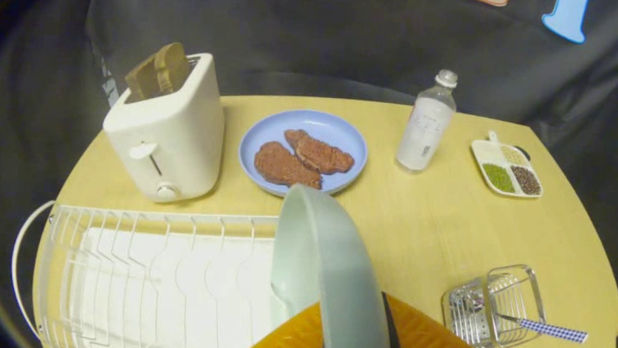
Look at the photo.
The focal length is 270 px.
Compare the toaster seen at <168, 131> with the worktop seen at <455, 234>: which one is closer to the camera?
The toaster.
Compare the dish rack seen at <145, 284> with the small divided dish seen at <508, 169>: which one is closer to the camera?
The dish rack.
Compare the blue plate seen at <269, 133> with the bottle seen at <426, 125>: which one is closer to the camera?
The bottle.
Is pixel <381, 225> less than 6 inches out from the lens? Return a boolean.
False
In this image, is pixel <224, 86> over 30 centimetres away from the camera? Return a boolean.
True
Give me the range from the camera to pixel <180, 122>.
About 271 millimetres.
